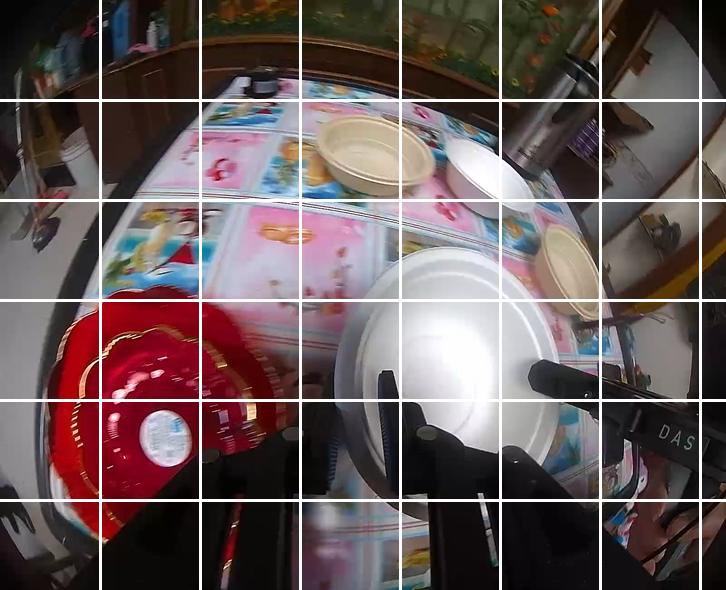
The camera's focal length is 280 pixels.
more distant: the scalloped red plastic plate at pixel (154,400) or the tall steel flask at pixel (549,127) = The tall steel flask
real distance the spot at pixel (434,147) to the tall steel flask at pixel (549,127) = 25 centimetres
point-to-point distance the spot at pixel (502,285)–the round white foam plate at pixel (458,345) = 4 centimetres
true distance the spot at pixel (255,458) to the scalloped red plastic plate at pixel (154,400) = 17 centimetres
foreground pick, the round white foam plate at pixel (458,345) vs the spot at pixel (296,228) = The round white foam plate at pixel (458,345)
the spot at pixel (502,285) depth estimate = 14 centimetres
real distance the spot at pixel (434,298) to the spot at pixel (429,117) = 52 centimetres
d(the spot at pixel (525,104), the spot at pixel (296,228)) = 52 centimetres
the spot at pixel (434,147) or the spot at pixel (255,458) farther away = The spot at pixel (434,147)
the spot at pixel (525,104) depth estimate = 38 centimetres
